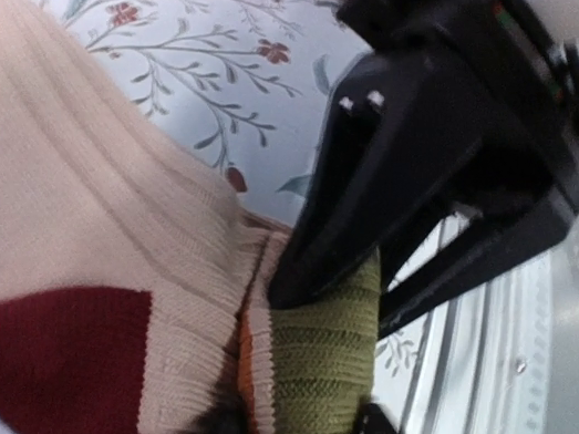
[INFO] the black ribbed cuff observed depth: not found
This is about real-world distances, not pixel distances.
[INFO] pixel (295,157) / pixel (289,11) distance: 4.0 inches
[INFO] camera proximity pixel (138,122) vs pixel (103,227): pixel (103,227)
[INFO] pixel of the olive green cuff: (321,389)
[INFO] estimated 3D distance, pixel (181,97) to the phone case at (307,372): can't see any phone case
